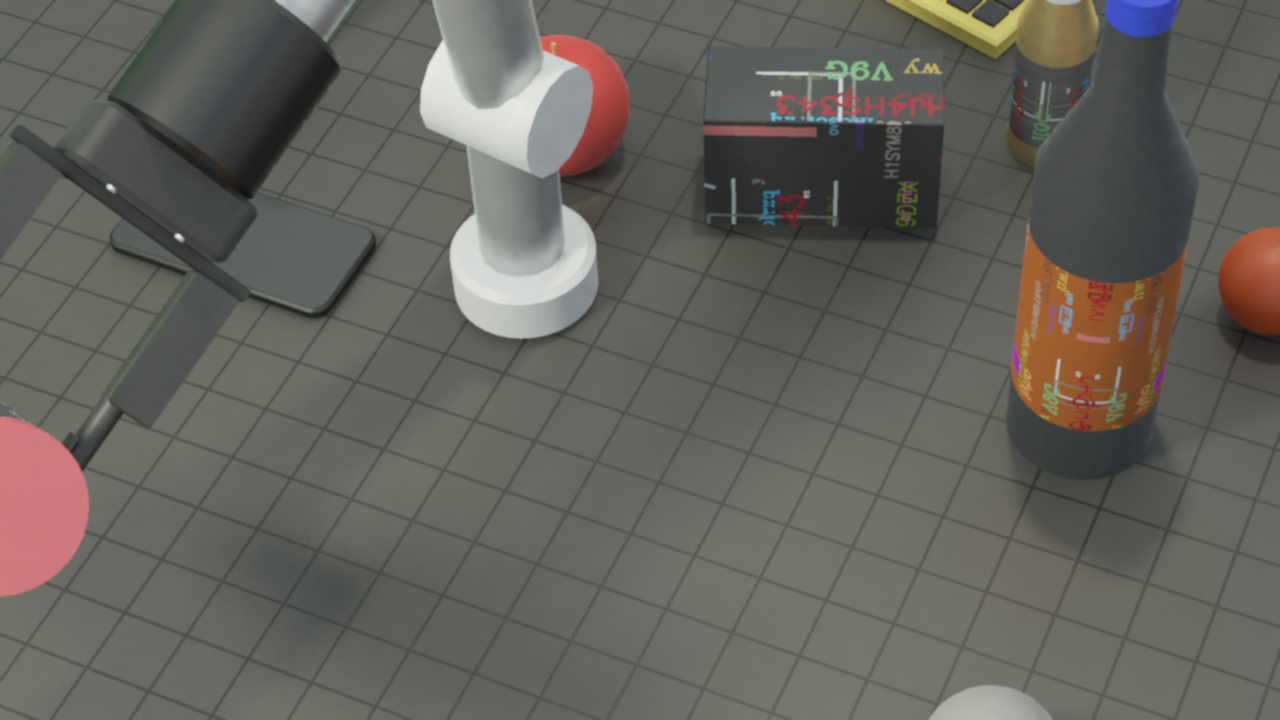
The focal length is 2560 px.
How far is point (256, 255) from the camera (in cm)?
142.3
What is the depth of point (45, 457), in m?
0.938
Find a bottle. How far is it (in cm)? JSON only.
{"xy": [1103, 259], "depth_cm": 118.6}
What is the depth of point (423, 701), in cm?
123.9
